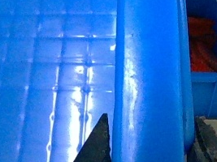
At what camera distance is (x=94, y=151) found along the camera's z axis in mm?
76

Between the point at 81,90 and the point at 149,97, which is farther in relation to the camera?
the point at 81,90

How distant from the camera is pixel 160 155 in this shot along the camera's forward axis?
7.7cm

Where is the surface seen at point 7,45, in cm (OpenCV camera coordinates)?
(-7.9, -2.8, 25.4)

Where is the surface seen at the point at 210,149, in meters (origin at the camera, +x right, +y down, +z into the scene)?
(0.024, 0.016, 0.077)

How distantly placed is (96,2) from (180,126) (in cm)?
19.9

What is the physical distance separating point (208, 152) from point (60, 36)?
0.19 meters

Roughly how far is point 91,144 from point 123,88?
16 millimetres

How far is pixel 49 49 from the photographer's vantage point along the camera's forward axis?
0.25 metres

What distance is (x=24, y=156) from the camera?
0.22 m

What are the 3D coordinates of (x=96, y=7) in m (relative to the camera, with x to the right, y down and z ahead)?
(-0.010, -0.060, 0.259)

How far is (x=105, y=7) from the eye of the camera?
0.26 m

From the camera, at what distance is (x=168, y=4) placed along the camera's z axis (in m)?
0.09

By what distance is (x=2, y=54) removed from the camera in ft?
0.82

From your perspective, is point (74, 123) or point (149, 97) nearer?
point (149, 97)

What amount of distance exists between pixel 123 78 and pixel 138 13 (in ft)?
0.06

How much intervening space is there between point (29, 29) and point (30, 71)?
36 mm

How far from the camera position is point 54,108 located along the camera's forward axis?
233mm

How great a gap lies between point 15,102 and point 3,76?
23 millimetres

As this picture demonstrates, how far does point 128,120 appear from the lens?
81 millimetres
